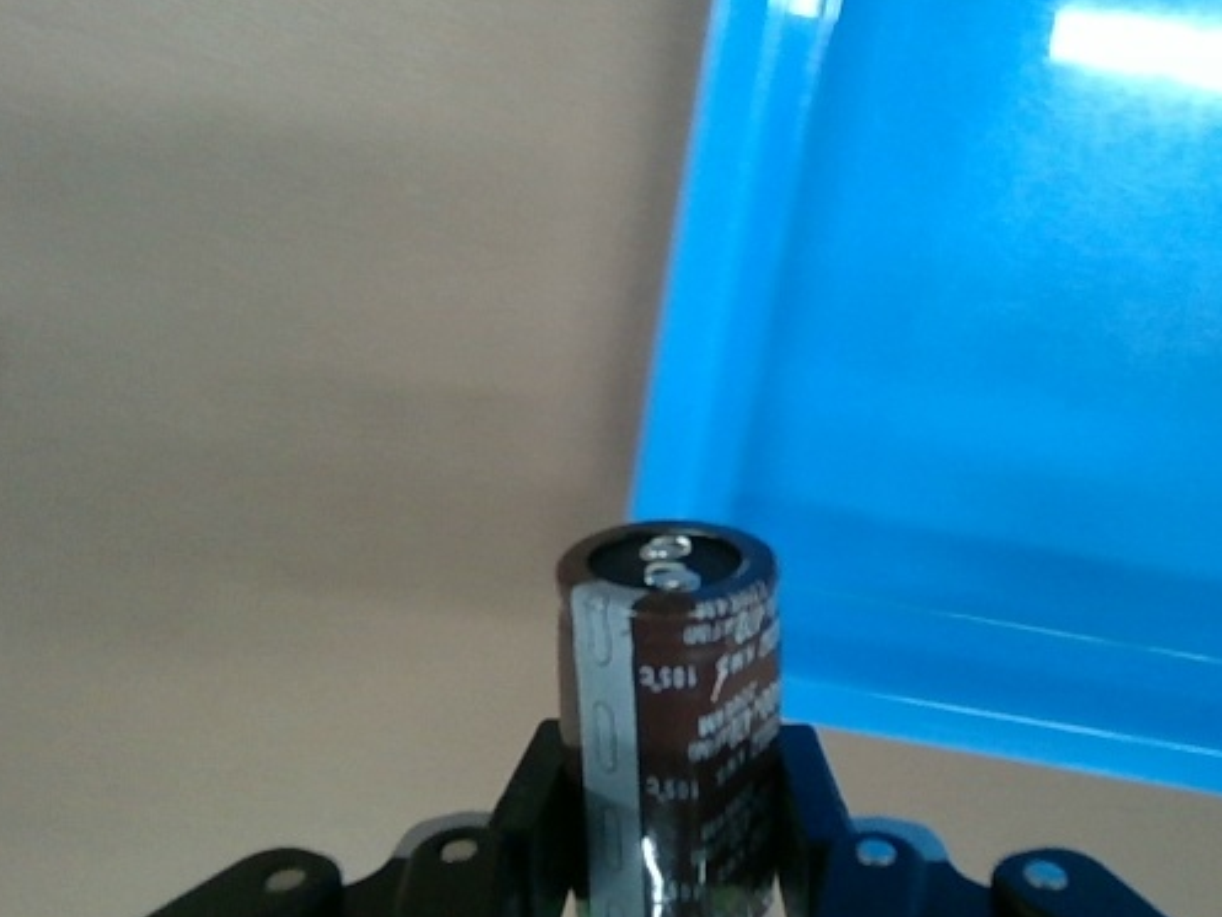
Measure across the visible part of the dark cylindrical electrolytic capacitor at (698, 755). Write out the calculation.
Actual size ≈ 2.8 cm
Edges: (569, 757), (773, 754)
Size in pixels = √((773 − 569)² + (757 − 754)²) = 204 px
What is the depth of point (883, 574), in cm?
26.0
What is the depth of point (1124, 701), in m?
0.26
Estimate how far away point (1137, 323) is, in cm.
23.9
